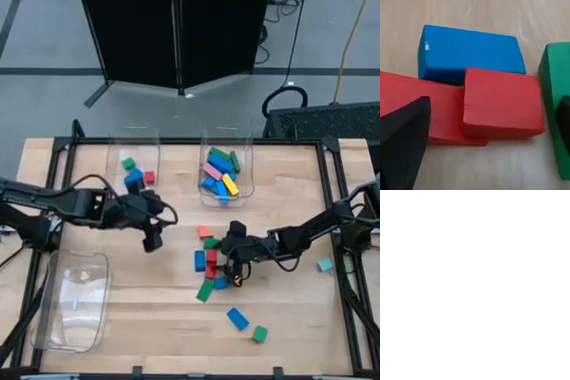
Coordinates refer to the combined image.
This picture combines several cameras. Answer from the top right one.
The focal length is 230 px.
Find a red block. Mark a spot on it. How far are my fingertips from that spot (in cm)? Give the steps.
Where the fingertips would meet: at (496, 104), depth: about 10.9 cm
Red block: at (502, 103), depth: about 10.5 cm
Forward = object depth - fingertip depth = 10.5 - 10.9 = -0.4 cm
Right of the fingertips: about 0.2 cm
Down from the fingertips: about -0.1 cm
Total distance = sqrt(forward^2 + right^2 + down^2) = sqrt((-0.4)^2 + 0.2^2 + (-0.1)^2) = 0.5 cm
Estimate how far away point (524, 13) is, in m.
0.163
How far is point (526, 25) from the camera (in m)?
0.157
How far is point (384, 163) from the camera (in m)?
0.061
